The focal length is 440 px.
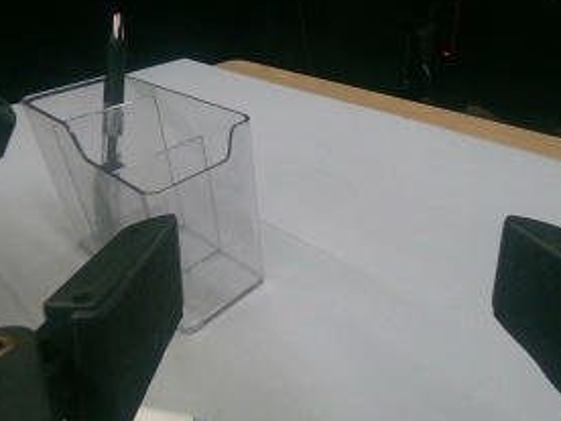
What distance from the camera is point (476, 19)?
1.894m

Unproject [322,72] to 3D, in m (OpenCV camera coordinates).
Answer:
(0.158, -0.521, 1.664)

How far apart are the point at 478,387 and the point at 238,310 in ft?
0.409

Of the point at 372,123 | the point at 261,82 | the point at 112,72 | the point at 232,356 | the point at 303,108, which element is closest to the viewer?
the point at 232,356

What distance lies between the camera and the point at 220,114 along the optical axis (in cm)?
22.5

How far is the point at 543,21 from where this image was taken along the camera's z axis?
1638 mm

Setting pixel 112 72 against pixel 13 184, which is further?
pixel 13 184

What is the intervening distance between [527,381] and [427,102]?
1.997 meters

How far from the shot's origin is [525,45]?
5.665 ft

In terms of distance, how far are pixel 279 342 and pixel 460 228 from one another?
0.501 ft

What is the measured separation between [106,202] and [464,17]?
213.5 cm

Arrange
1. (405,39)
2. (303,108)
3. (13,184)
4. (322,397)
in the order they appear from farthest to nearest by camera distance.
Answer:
(405,39) > (303,108) > (13,184) > (322,397)

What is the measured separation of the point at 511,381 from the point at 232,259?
0.144m

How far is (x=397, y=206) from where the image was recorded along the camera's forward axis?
12.76 inches

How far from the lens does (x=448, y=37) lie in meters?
2.035

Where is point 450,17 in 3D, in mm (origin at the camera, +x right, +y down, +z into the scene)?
(776, -882, 1996)

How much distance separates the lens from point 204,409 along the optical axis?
0.194 meters

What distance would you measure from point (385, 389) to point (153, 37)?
1197 millimetres

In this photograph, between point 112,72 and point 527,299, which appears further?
point 112,72

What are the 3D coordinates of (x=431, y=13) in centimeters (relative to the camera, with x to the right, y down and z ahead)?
(71.1, -92.5, 205.2)

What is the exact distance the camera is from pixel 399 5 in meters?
1.580

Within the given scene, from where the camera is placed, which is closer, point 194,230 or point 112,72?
point 194,230

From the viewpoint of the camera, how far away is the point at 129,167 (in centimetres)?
21.7
